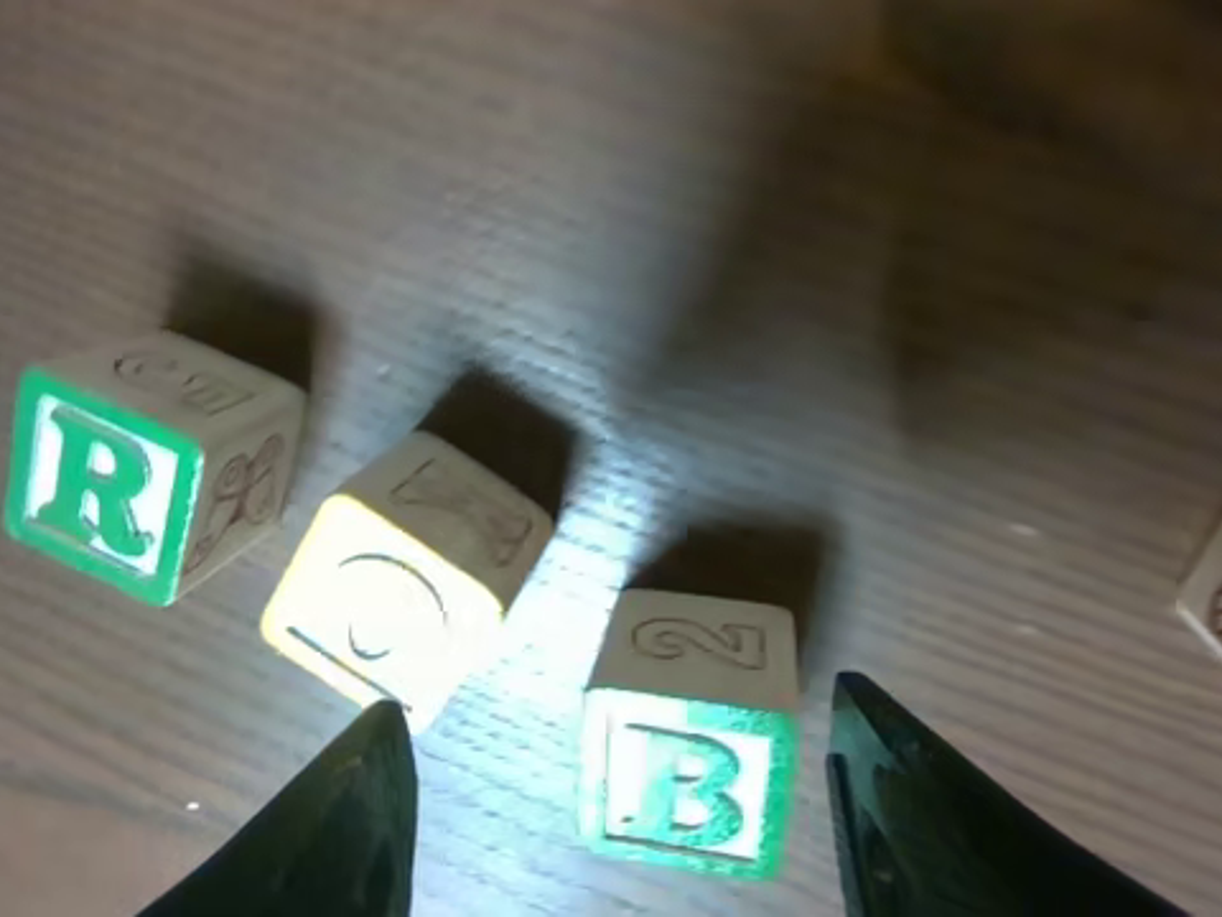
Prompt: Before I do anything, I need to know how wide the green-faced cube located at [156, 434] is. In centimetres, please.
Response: 4 cm

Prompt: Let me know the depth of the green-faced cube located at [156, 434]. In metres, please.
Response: 0.12 m

